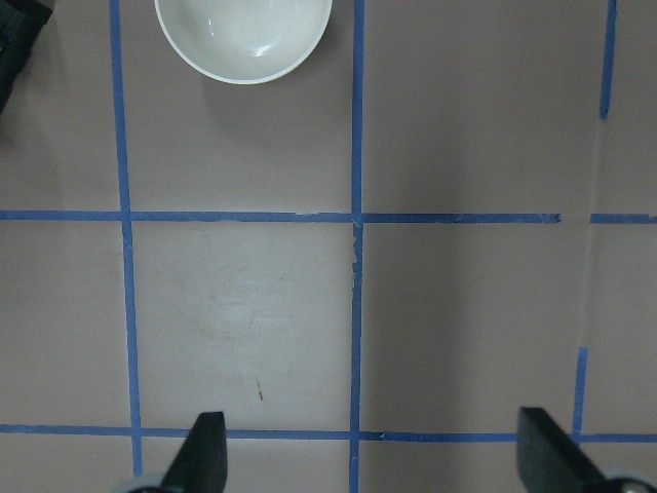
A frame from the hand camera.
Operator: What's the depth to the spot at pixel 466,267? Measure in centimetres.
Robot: 49.6
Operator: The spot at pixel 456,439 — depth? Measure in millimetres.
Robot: 522
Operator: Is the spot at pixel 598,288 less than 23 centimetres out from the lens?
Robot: No
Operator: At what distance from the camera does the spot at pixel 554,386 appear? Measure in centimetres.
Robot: 51.2
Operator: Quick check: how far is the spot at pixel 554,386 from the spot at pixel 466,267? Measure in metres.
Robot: 0.164
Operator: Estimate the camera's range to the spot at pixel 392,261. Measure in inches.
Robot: 19.6
